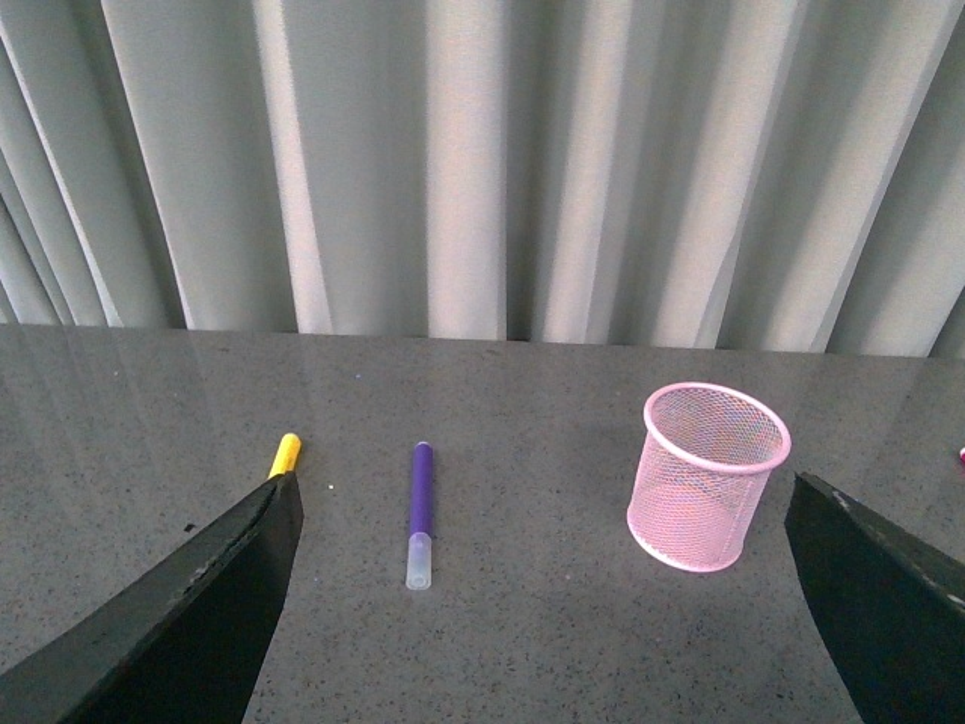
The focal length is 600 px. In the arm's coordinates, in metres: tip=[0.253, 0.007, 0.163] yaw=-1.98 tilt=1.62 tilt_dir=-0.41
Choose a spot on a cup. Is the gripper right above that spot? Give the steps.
Cup: pixel (709, 475)
Going straight down, the gripper lands: below the image
Gap right in the image ≈ 0.129 m
Gap up in the image ≈ 0.203 m
Image right, in the arm's axes = (cos(yaw), sin(yaw)) = (cos(-1.98), sin(-1.98)) = (-0.398, -0.917)
Image up, in the arm's axes = (-sin(yaw), cos(yaw)) = (0.917, -0.398)
Move = gap right · image right + gap up · image up = 0.129 · (-0.398, -0.917) + 0.203 · (0.917, -0.398) = (0.135, -0.199) m
Goal = tip + move = (0.253, 0.007) + (0.135, -0.199) = (0.388, -0.192) m
Distance to move = √(0.135² + (-0.199)²) = 0.240 m
Lined up (within 0.02 m)? 0.240 ≥ 0.02, so no
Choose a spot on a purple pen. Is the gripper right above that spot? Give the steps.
Purple pen: pixel (419, 515)
Going straight down, the gripper lands: below the image
Gap right in the image ≈ -0.046 m
Gap up in the image ≈ 0.252 m
Image right, in the arm's axes = (cos(yaw), sin(yaw)) = (cos(-1.98), sin(-1.98)) = (-0.398, -0.917)
Image up, in the arm's axes = (-sin(yaw), cos(yaw)) = (0.917, -0.398)
Move = gap right · image right + gap up · image up = -0.046 · (-0.398, -0.917) + 0.252 · (0.917, -0.398) = (0.249, -0.058) m
Goal = tip + move = (0.253, 0.007) + (0.249, -0.058) = (0.502, -0.051) m
Distance to move = √(0.249² + (-0.058)²) = 0.256 m
Lined up (within 0.02 m)? 0.256 ≥ 0.02, so no
